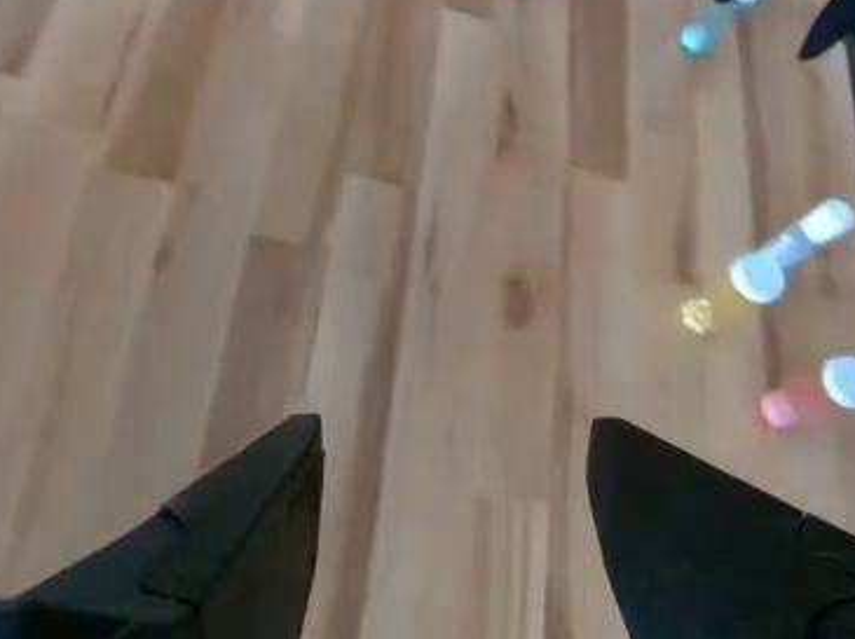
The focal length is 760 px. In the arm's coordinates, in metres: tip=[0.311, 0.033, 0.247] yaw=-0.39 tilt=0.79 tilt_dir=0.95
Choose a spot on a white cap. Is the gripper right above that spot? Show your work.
White cap: at (757, 277)
Going straight down, the gripper lands at: (298, 595)
Gap right in the image ≈ 0.227 m
Gap up in the image ≈ 0.156 m
Image right, in the arm's axes = (cos(yaw), sin(yaw)) = (cos(-0.39), sin(-0.39)) = (0.925, -0.380)
Image up, in the arm's axes = (-sin(yaw), cos(yaw)) = (0.380, 0.925)
Move = gap right * image right + gap up * image up = 0.227 * (0.925, -0.380) + 0.156 * (0.380, 0.925) = (0.269, 0.058) m
Goal = tip + move = (0.311, 0.033) + (0.269, 0.058) = (0.580, 0.091) m
Length of the move = sqrt(0.269^2 + 0.058^2) = 0.275 m
Lined up (within 0.02 m)? 0.275 >= 0.02, so no
